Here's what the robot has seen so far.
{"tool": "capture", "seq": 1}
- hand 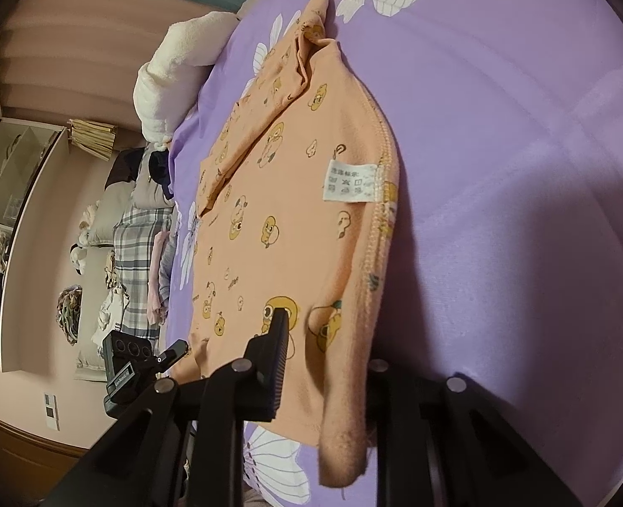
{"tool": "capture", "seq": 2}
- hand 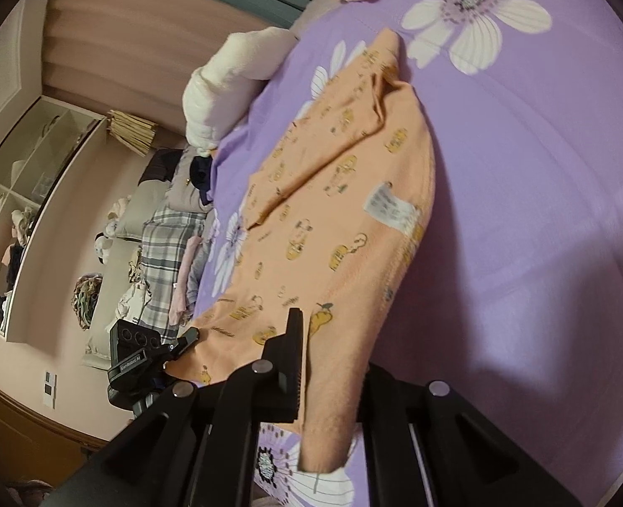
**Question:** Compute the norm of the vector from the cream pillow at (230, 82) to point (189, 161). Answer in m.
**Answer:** 0.700 m or so.

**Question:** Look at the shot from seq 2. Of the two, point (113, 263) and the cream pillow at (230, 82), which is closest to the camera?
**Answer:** the cream pillow at (230, 82)

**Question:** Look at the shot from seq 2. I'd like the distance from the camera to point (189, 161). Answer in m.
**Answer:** Around 1.085 m.

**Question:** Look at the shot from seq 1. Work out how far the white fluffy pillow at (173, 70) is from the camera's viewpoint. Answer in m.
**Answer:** 0.423 m.

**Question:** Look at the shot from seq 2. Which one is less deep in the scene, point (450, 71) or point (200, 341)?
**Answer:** That's point (450, 71).

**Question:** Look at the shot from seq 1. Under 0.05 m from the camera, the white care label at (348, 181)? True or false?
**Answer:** false

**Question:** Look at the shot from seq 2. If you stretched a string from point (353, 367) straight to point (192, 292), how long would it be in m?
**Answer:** I'd say 0.726 m.

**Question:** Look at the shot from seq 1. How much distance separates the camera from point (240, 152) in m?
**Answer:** It's 0.279 m away.

